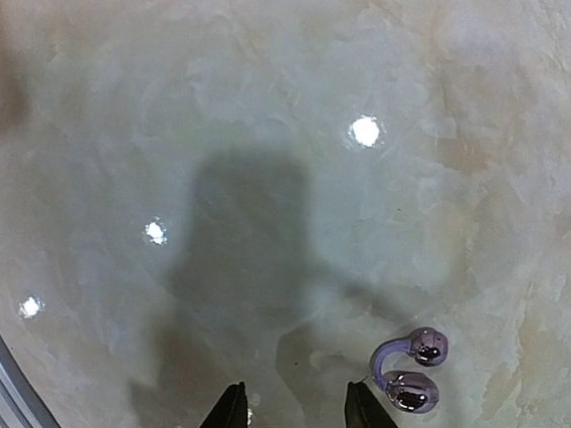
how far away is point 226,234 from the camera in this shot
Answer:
10.9 centimeters
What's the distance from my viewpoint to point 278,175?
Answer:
10.5 centimeters
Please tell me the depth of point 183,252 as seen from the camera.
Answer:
11.1 centimeters
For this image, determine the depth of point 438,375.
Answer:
11.0 centimeters
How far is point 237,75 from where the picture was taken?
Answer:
10.3 centimeters
